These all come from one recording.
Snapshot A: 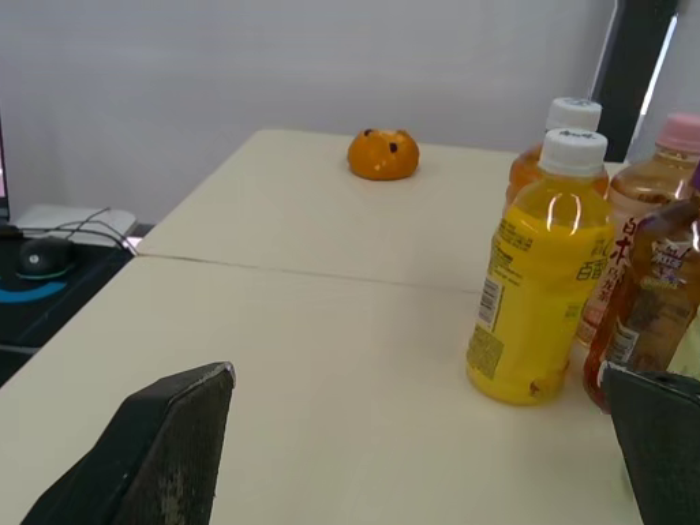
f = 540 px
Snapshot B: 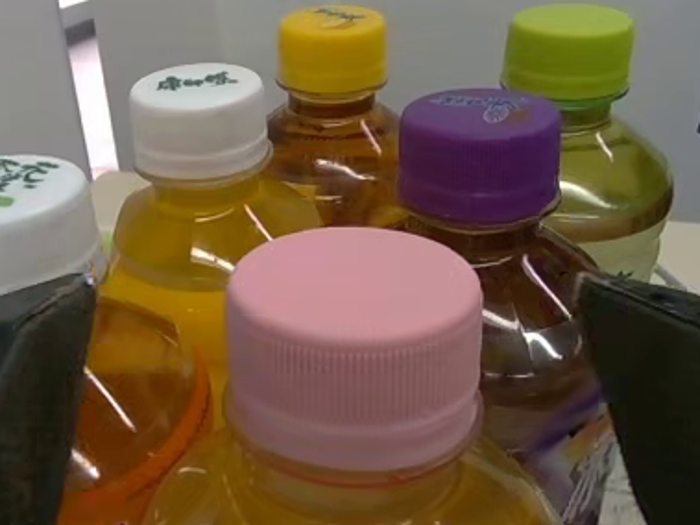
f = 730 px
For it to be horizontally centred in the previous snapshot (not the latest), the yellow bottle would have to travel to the left.
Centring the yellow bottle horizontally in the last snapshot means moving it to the right.
